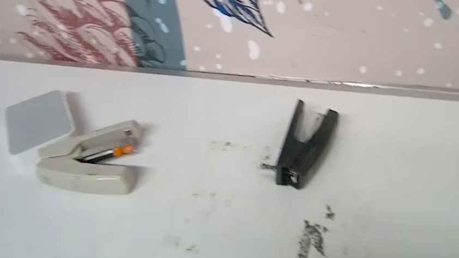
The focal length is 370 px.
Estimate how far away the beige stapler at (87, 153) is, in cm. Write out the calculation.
Real size ≈ 6.2 cm
Edges: (87, 133), (87, 192)
Size in the image = 192 - 133 = 59 px
Distance = focal length × real size / size in the image = 370 × 6.2 / 59 = 38.9 cm
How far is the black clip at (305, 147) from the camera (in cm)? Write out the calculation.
Real size ≈ 4.1 cm
Edges: (284, 140), (322, 153)
Size in the image = √((322 - 284)² + (153 - 140)²) = 40 px
Distance = focal length × real size / size in the image = 370 × 4.1 / 40 = 37.9 cm
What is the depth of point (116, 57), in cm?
61.0
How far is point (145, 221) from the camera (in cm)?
35.5
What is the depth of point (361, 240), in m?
0.33
